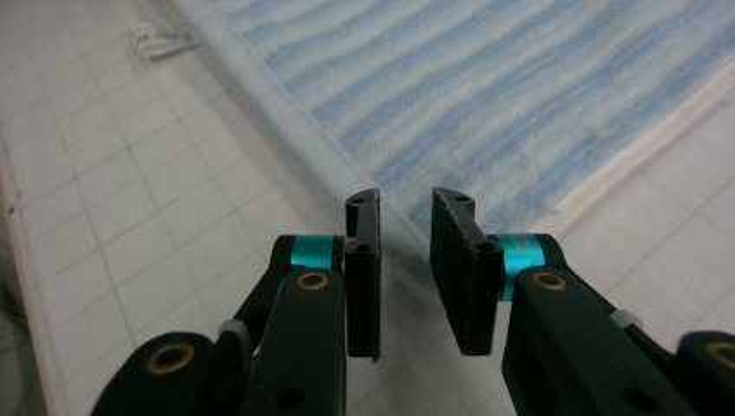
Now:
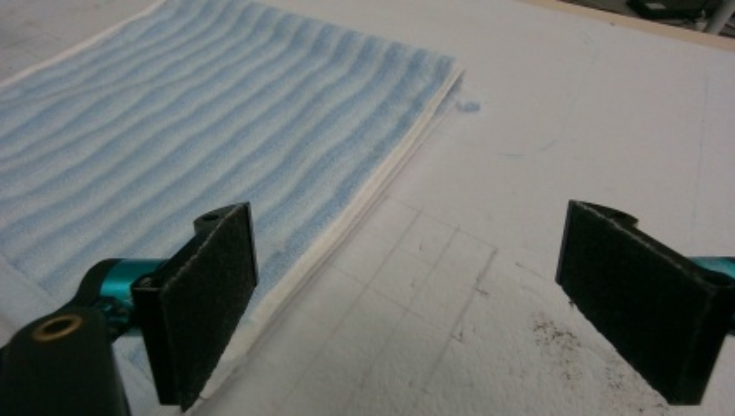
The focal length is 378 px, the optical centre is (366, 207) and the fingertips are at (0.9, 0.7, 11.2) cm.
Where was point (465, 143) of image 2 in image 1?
out of view
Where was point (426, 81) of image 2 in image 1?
out of view
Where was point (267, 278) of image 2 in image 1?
[575, 167]
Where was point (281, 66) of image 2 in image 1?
out of view
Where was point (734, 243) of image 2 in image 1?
out of view
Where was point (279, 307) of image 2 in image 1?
[591, 204]
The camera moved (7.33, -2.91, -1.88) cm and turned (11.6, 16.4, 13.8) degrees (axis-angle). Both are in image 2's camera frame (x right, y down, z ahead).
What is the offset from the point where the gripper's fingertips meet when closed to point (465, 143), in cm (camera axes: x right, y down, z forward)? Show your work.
Same point in image 1: out of view, so can't triangulate
Depth ≈ 21.7 cm
Right of the camera = (x - centre x) × depth / focal length = (465 - 366) × 21.7 / 378 = 5.7 cm
Down from the camera = (y - centre y) × depth / focal length = (143 - 207) × 21.7 / 378 = -3.7 cm
From the fingertips = (right, down, depth) - fingertips = (5.7, -3.7, 21.7) - (0.9, 0.7, 11.2) = (4.8, -4.4, 10.5) cm
If I closed now, would that point be between the fingertips? no
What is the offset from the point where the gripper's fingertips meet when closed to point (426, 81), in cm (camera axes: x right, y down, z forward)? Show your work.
Same point in image 1: out of view, so can't triangulate
Depth ≈ 25.6 cm
Right of the camera = (x - centre x) × depth / focal length = (426 - 366) × 25.6 / 378 = 4.1 cm
Down from the camera = (y - centre y) × depth / focal length = (81 - 207) × 25.6 / 378 = -8.5 cm
From the fingertips = (right, down, depth) - fingertips = (4.1, -8.5, 25.6) - (0.9, 0.7, 11.2) = (3.2, -9.2, 14.4) cm
If I closed now, would that point be between the fingertips? no
